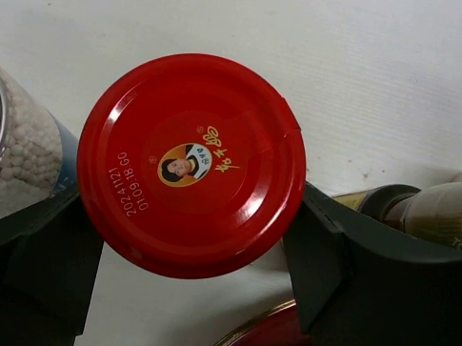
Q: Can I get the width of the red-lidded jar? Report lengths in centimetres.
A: Roughly 6.4 centimetres.
